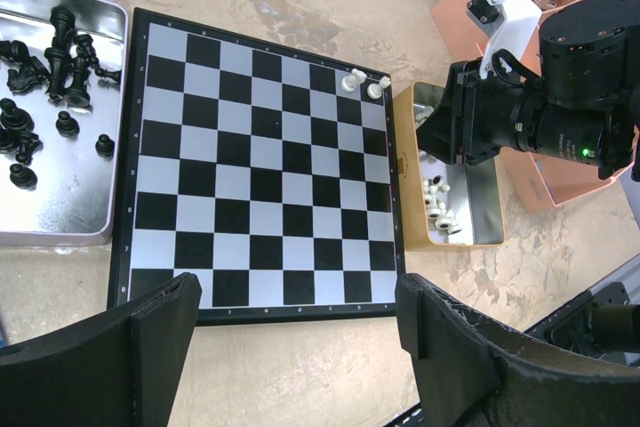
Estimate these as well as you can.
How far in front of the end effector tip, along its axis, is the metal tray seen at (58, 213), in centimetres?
12.0 cm
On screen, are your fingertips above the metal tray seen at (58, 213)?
no
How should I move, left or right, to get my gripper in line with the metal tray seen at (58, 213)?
left
